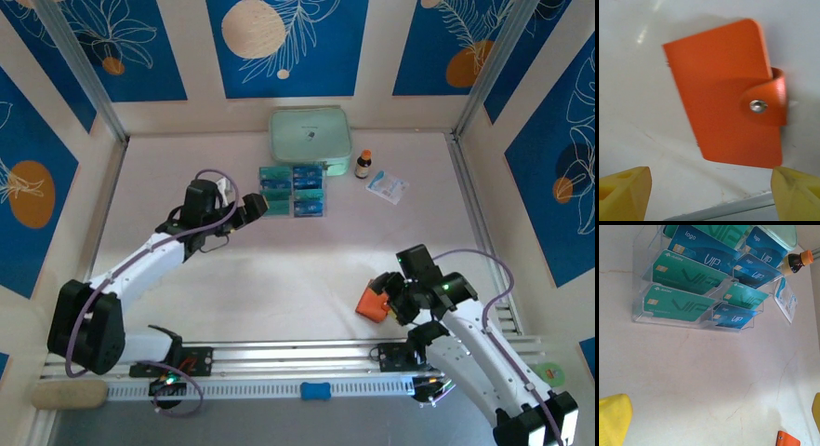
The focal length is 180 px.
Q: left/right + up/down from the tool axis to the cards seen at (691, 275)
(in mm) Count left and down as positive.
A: [35, -43]
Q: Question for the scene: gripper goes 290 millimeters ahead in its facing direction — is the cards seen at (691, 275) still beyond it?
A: no
